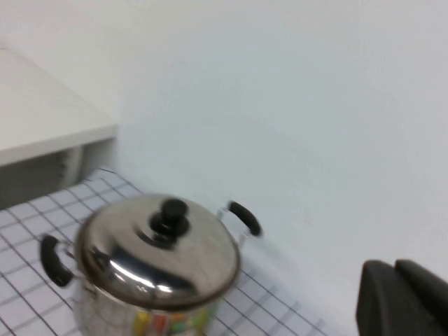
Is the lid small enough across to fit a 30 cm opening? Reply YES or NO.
YES

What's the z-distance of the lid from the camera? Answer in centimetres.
Somewhere near 50.5 cm.

